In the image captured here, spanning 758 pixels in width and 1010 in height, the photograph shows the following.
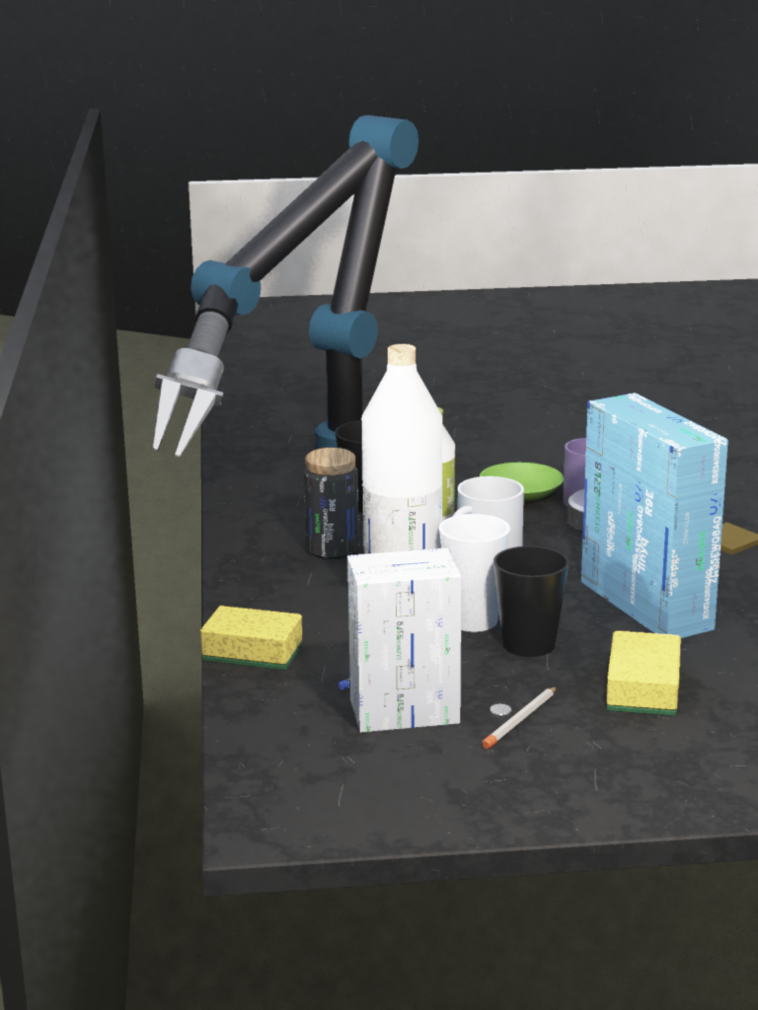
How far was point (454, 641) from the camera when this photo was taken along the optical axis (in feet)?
5.498

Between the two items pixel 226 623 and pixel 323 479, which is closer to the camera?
pixel 226 623

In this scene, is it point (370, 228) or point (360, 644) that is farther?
point (370, 228)

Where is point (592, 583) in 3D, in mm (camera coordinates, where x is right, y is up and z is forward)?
(250, -92, 1994)

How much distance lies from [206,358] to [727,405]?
84.3 centimetres

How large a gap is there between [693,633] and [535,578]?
214mm

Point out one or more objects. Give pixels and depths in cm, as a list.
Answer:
- pencil (517,718): 170.3 cm
- tile (736,539): 211.3 cm

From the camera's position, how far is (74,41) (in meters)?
5.699

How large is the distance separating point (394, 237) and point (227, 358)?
506mm

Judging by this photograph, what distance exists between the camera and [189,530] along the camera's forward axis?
436.8cm

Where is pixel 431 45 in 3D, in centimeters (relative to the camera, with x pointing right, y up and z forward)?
(16.0, 139.5, 518.1)

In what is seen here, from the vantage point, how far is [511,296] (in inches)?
125.31

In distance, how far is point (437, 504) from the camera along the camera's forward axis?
188.7 cm

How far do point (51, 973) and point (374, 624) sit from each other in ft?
1.575

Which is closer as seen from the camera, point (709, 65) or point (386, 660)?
point (386, 660)

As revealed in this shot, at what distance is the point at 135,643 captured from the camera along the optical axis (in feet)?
10.981

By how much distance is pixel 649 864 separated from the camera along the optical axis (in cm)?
152.8

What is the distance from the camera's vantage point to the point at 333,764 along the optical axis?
1.642m
